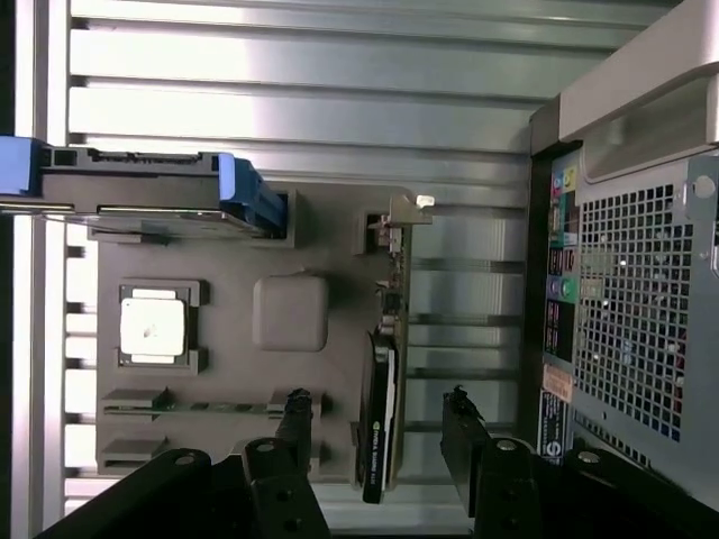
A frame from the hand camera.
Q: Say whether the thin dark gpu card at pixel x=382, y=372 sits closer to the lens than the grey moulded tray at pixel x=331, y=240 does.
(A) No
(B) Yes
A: B
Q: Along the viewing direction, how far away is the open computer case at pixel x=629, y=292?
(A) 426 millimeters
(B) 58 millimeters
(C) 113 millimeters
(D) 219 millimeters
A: D
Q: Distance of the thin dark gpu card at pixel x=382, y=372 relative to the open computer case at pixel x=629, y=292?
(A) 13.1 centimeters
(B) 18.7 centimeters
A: A
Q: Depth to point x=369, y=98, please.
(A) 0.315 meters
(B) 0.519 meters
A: A
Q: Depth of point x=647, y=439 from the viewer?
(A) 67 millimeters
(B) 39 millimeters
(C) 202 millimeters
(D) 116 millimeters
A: C
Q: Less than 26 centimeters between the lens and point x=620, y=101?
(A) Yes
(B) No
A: A
